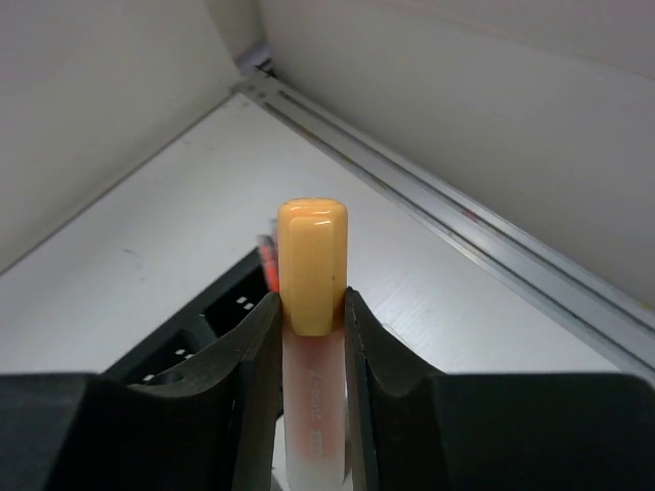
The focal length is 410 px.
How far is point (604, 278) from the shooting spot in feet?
1.231

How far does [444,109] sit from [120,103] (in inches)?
16.37

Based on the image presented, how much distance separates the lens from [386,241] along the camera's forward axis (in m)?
0.422

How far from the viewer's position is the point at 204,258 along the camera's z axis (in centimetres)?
46.9

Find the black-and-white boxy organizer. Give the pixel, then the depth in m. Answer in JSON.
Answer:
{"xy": [200, 332], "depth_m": 0.271}

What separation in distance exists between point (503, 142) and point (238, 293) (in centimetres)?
28.2

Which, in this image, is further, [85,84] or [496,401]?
[85,84]

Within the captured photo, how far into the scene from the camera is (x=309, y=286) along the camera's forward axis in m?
0.136

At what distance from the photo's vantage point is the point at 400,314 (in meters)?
0.380

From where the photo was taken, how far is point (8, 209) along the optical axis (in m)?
0.519

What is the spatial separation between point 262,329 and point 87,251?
51.3 centimetres

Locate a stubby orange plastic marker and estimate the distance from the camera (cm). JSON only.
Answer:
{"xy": [312, 256], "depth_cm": 13.4}

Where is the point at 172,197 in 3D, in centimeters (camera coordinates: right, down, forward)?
(-20.7, -6.7, 53.2)

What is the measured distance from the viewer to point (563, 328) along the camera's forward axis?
0.340 m

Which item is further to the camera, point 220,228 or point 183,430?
point 220,228

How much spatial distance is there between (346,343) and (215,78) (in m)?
0.581

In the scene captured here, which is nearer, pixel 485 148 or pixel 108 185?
pixel 485 148

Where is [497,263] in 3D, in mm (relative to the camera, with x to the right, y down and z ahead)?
(168, 15, 403)

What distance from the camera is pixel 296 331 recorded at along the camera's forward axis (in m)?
0.139
